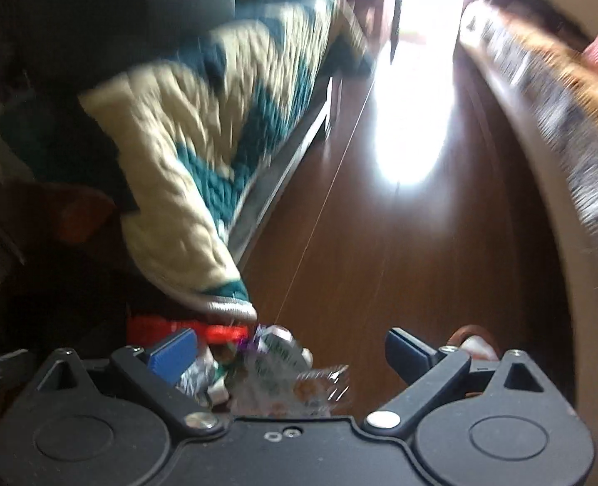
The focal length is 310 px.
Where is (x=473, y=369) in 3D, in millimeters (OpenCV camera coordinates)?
(53, 37, 77)

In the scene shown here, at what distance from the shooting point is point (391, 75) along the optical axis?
111.3 cm

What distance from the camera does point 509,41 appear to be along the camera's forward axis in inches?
23.31

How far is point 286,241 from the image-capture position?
582 millimetres

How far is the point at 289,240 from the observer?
58.4 centimetres

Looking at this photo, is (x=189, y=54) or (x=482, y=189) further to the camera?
(x=482, y=189)

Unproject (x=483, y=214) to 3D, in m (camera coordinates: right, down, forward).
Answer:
(0.428, -0.071, 0.628)

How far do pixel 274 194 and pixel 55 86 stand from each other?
37.8 cm

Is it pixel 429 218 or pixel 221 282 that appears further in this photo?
pixel 429 218

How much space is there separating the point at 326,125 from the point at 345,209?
26.8 cm

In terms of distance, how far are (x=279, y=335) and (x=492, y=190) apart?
65.2 cm

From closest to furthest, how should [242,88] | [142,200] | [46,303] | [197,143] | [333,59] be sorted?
[142,200]
[197,143]
[242,88]
[46,303]
[333,59]

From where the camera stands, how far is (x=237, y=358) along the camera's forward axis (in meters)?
0.387

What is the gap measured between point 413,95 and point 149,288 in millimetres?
1063

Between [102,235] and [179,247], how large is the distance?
359mm

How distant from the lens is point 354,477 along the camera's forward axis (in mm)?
40

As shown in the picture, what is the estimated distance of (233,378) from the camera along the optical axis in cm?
37.8

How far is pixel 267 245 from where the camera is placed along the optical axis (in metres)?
0.576

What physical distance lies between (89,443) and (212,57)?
0.260 metres

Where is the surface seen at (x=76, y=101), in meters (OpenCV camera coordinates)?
(-0.165, -0.109, 0.170)

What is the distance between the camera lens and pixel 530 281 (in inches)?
20.17

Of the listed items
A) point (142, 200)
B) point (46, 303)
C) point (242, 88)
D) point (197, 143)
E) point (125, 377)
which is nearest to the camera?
point (125, 377)

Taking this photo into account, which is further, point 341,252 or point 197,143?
point 341,252
